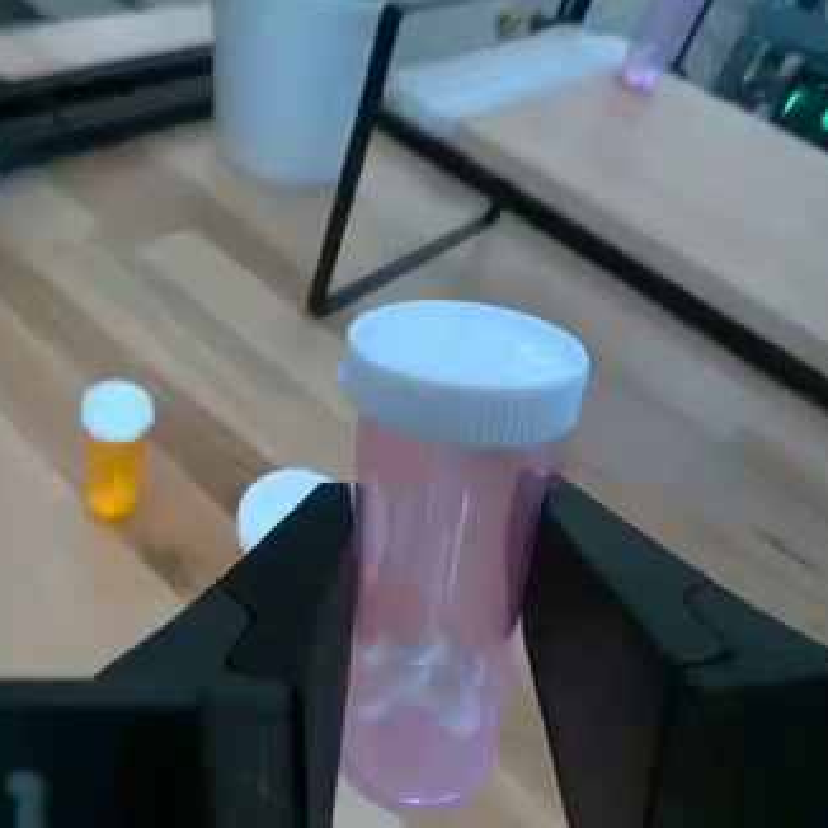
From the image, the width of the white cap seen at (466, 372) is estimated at 25 mm.
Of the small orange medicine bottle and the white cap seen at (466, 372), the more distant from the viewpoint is the small orange medicine bottle.
